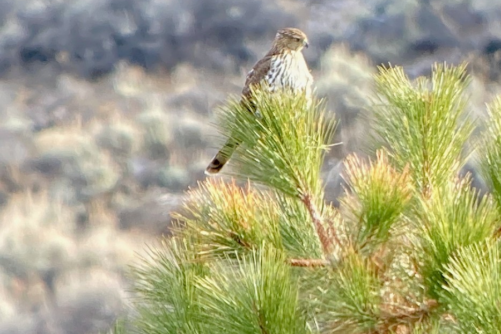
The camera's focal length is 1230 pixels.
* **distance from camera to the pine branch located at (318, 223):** 2.633 m
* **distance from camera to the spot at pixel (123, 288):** 3.800 m
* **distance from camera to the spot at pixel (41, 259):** 3.888 m
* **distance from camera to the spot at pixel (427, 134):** 2.689 m
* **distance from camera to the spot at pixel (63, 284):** 3.877 m
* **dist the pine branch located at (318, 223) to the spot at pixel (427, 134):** 0.314 m
